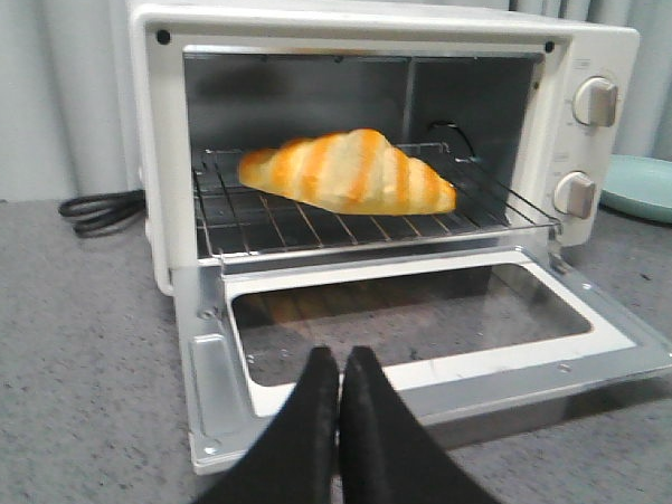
Comparing point 466,239 and point 628,168, the more distant object is point 628,168.
Comparing point 330,139 and point 117,54, the more distant object is point 117,54.
Comparing point 320,122 and point 522,298, the more distant object is point 320,122.
The z-distance from the camera to point 162,341 is 38.0 cm.
A string stretched from point 162,341 to point 117,54 would measure 33.7 cm.
Measured point to point, point 320,122 and point 466,239 are 22.7 cm apart.
